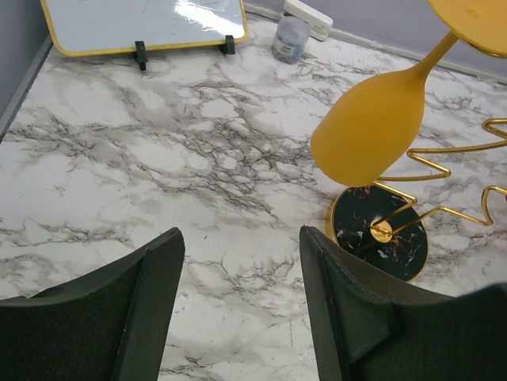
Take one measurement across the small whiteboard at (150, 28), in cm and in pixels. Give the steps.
True size ≈ 29.4 cm
Opposite edges: (49, 28), (245, 28)
Size in pixels = 245 − 49 = 196 px
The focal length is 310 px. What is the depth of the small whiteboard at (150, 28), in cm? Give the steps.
Distance from the camera = focal length × true size / size in pixels = 310 × 29.4 / 196 = 46.5 cm
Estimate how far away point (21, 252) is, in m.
0.342
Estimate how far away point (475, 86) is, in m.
0.683
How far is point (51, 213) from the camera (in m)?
0.367
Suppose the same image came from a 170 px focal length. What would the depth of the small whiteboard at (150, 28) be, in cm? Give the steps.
Distance from the camera = focal length × true size / size in pixels = 170 × 29.4 / 196 = 25.5 cm
